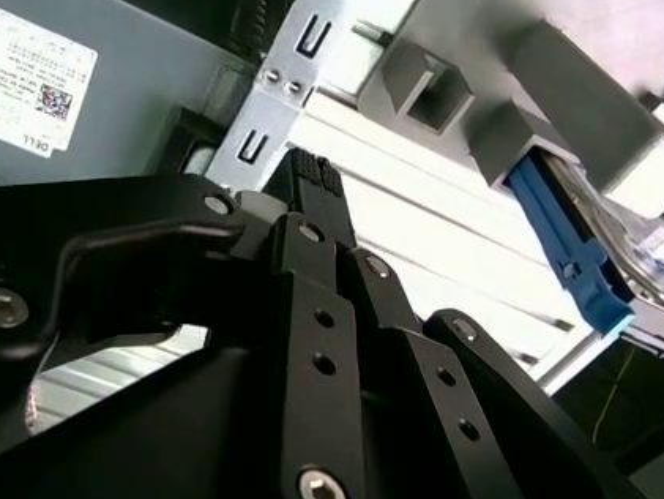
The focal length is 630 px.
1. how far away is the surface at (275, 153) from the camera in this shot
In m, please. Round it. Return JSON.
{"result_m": 0.19}
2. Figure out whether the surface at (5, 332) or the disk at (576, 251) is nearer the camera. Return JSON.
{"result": "surface at (5, 332)"}
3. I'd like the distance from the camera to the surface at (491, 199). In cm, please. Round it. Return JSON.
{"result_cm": 41}
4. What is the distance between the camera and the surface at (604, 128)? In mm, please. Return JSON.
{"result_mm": 256}
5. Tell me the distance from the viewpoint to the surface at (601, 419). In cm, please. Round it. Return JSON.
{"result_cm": 183}
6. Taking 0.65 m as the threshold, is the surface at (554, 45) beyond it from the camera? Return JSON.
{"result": false}
